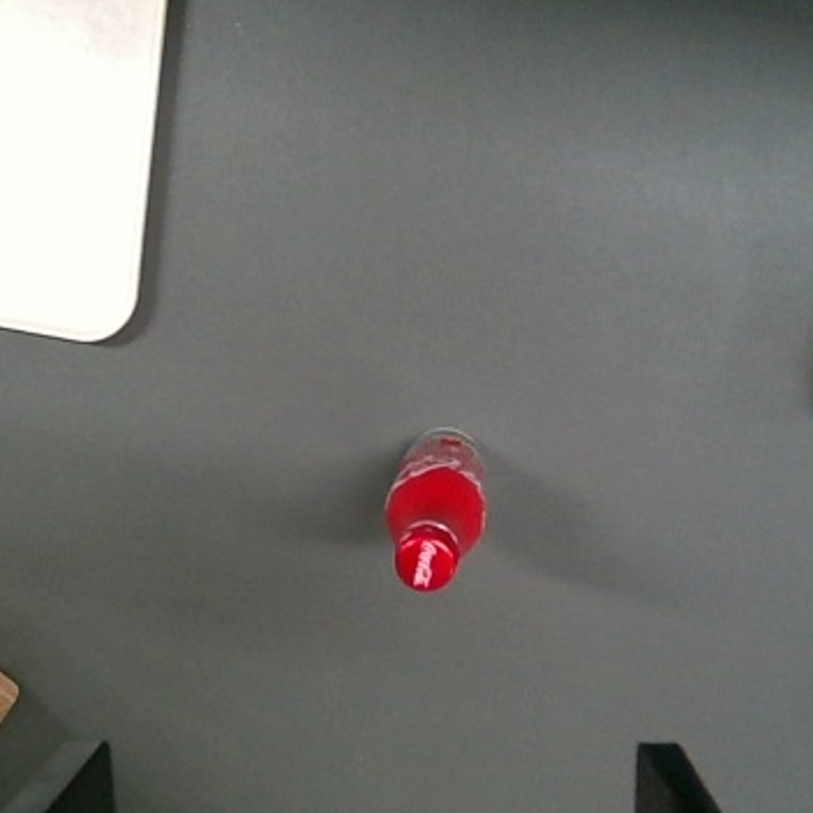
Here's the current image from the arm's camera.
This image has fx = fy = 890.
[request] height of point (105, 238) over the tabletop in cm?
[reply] 0.0 cm.
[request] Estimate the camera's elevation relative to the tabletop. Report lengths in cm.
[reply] 56.3 cm.
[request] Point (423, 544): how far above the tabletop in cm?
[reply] 18.6 cm.
